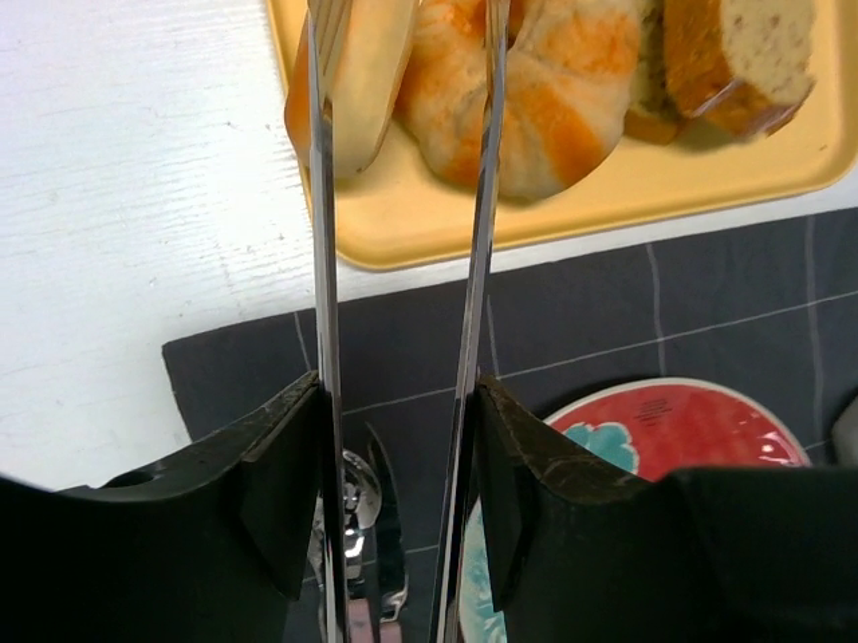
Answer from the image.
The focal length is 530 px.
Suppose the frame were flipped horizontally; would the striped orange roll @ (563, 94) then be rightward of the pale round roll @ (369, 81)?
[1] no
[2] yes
1
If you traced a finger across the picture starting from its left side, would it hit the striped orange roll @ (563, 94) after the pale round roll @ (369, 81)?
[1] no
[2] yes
2
